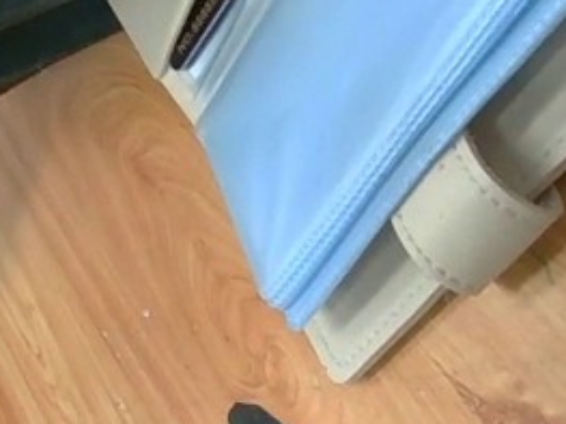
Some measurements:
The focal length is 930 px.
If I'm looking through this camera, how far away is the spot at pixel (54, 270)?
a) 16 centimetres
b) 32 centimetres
b) 32 centimetres
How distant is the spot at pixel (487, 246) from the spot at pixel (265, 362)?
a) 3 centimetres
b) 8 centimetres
b) 8 centimetres
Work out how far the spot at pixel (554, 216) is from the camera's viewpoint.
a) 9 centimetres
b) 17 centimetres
b) 17 centimetres
